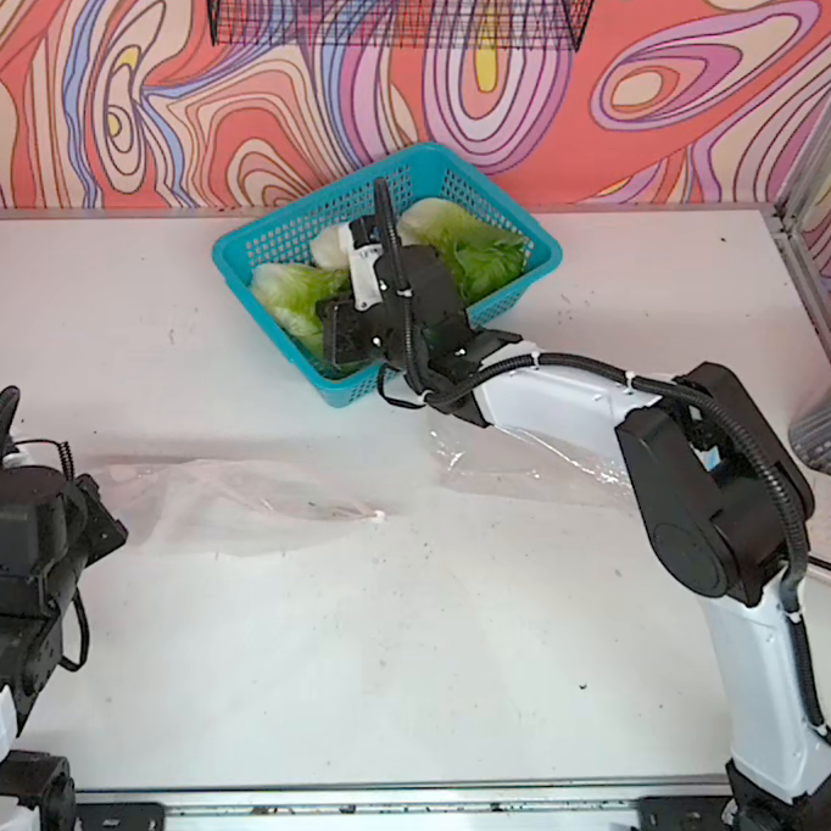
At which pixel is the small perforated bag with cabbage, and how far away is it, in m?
(230, 505), 0.756 m
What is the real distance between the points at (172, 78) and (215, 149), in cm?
11.9
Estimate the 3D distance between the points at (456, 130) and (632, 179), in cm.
26.5
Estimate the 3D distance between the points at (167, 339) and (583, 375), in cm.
57.9
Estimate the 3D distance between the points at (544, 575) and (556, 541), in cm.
4.5
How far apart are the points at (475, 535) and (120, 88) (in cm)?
68.1
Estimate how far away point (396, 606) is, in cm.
88.9
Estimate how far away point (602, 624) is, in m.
0.88
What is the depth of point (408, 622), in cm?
87.7
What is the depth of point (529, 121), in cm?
115.9
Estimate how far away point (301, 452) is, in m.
1.00
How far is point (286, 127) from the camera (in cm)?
116.2
